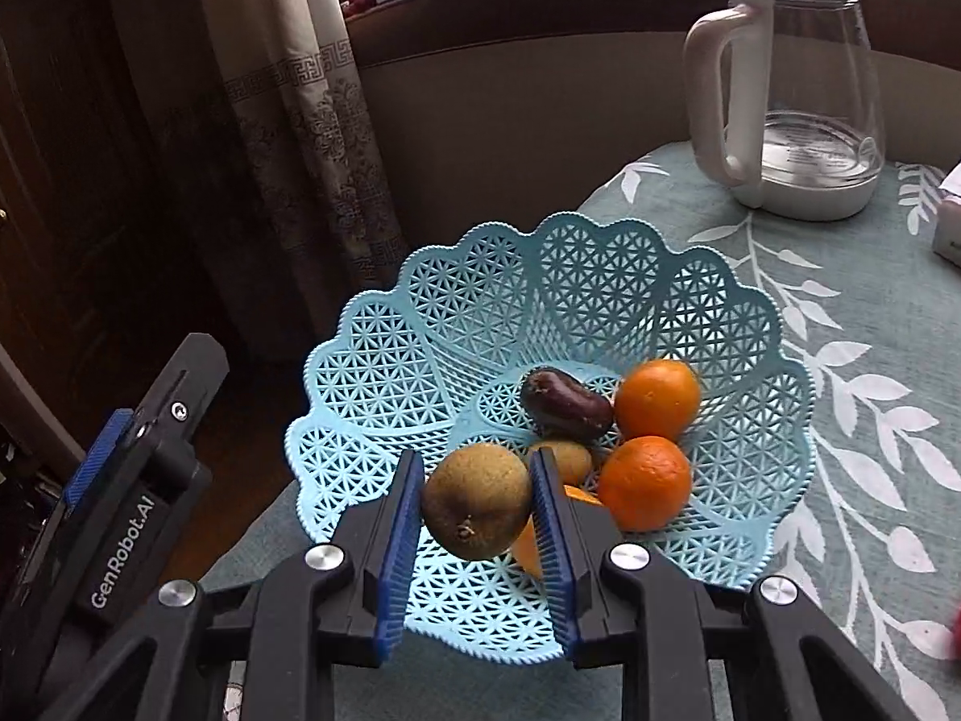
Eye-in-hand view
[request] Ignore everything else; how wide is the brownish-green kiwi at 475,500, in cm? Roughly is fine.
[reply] 3 centimetres
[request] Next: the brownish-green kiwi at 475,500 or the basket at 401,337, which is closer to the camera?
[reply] The brownish-green kiwi
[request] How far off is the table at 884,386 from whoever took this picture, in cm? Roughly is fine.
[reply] 20 centimetres
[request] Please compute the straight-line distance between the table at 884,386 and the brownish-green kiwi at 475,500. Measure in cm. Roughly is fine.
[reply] 23 centimetres
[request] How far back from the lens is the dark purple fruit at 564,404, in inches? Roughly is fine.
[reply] 8 inches
